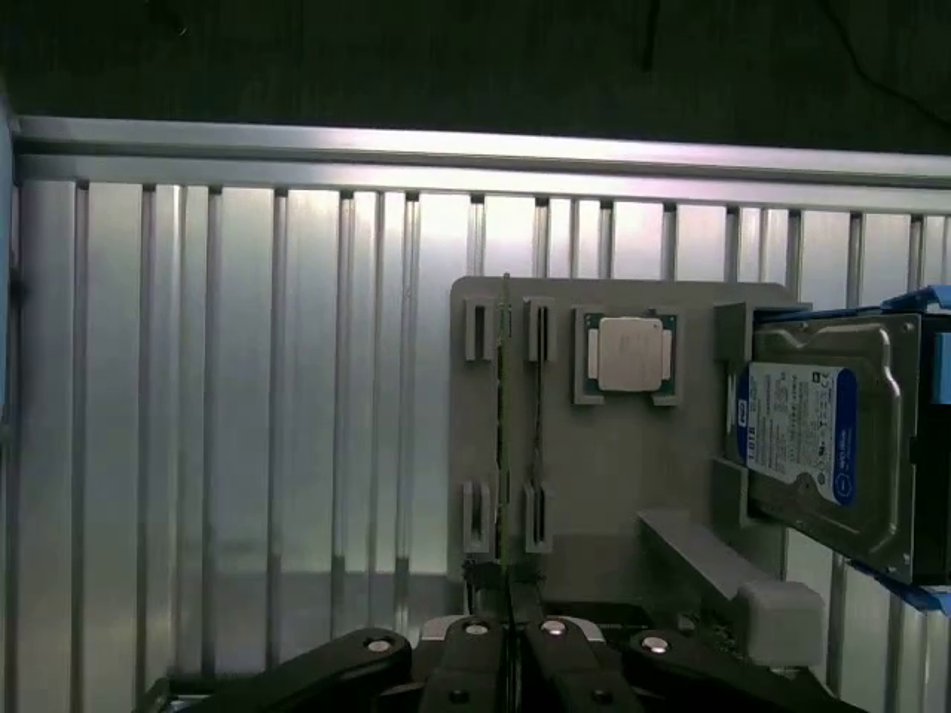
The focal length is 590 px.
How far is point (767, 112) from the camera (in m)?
1.229
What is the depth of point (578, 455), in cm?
35.5
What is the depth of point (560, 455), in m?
0.355
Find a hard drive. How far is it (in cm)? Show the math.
Position in the image: (840, 430)
Edge pixels: (841, 312), (841, 551)
Size in the image = 551 − 312 = 239 px
Physical size ≈ 10.3 cm
Depth = focal length × physical size / size in the image = 590 × 10.3 / 239 = 25.4 cm
